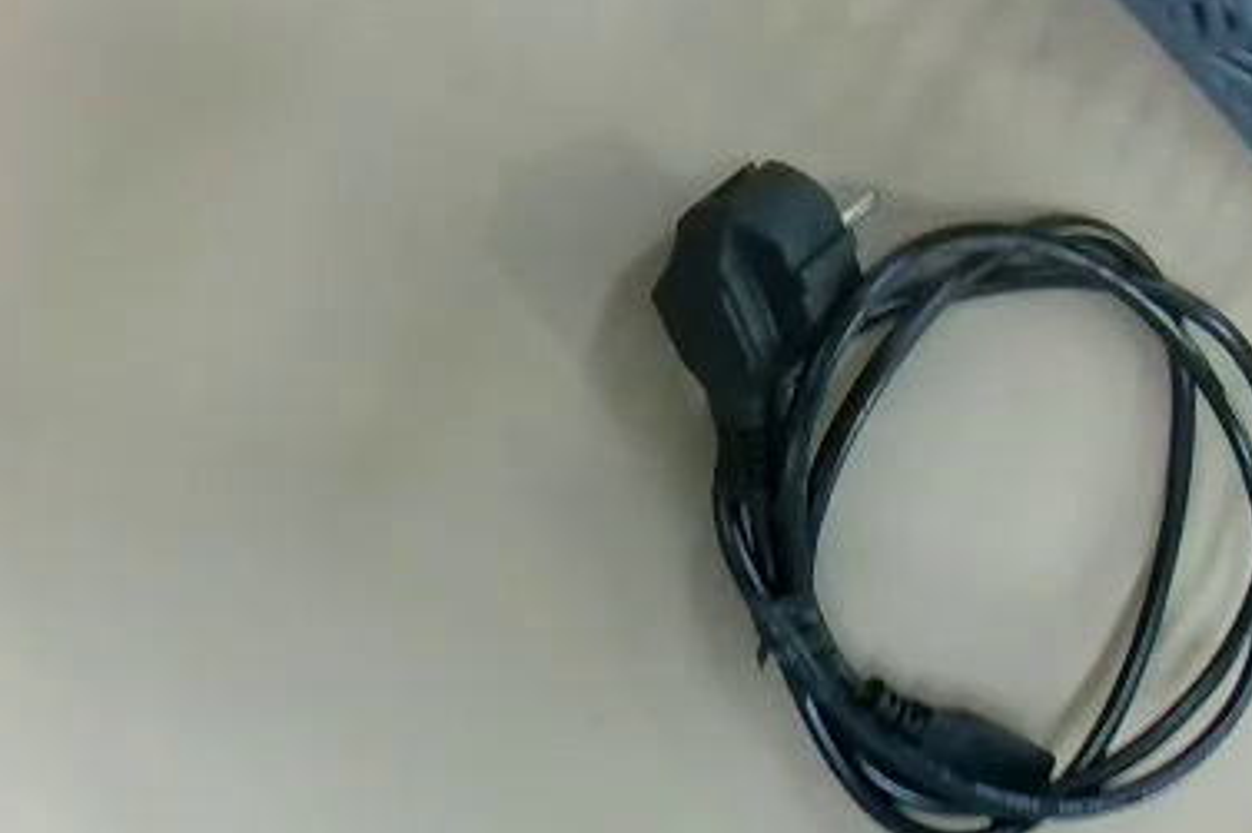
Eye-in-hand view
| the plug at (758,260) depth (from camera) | 22.8 cm |
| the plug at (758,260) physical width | 3.4 cm |
